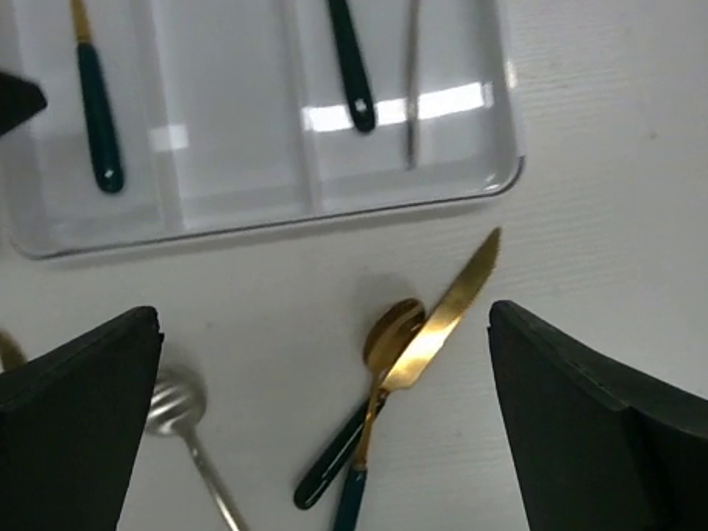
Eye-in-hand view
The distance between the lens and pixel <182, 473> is 36 cm.
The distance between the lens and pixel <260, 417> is 36 cm.
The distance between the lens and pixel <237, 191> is 34 cm.
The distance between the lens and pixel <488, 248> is 34 cm.
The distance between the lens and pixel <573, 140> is 33 cm.
